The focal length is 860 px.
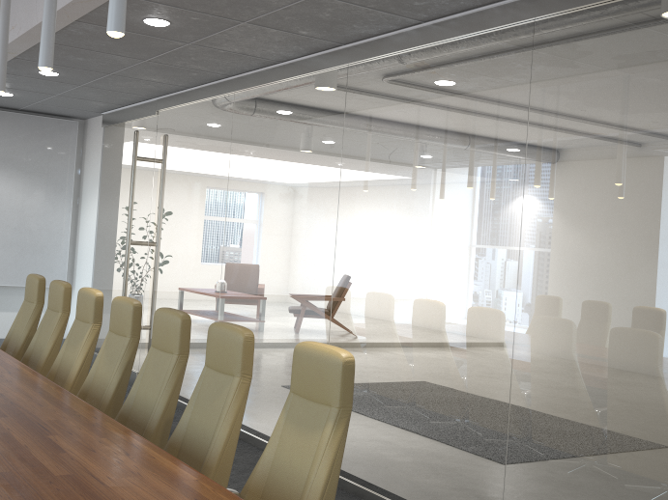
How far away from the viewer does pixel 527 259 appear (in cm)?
523

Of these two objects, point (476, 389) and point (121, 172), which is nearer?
point (476, 389)

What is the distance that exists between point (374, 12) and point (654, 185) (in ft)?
7.71

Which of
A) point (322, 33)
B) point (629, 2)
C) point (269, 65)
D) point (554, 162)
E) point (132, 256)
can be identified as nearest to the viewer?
point (629, 2)

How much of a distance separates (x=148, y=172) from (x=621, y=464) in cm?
721

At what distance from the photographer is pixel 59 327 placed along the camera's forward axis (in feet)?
23.3

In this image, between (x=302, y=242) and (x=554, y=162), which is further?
(x=302, y=242)

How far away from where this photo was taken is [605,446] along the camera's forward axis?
4701 millimetres

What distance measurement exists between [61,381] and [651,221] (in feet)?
14.4

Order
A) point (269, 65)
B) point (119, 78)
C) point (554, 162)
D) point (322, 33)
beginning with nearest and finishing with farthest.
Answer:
point (554, 162)
point (322, 33)
point (269, 65)
point (119, 78)

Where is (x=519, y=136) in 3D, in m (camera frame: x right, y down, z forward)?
(1.15, -0.70, 5.34)

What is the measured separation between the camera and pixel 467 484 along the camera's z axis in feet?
18.2

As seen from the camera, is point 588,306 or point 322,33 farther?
point 322,33

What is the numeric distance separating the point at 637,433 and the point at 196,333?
5.38 m

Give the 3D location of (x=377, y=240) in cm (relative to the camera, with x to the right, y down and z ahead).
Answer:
(33, -7, 648)

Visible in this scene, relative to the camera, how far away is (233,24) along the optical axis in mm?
6477

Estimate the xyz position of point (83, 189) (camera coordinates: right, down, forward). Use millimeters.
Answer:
(-3712, -896, 12566)

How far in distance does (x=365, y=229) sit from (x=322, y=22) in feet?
5.21

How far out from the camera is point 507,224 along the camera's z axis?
538 cm

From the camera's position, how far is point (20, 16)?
7.29 meters

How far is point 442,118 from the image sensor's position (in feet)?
19.5

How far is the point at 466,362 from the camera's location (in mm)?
5618

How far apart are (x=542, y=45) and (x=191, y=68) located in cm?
407
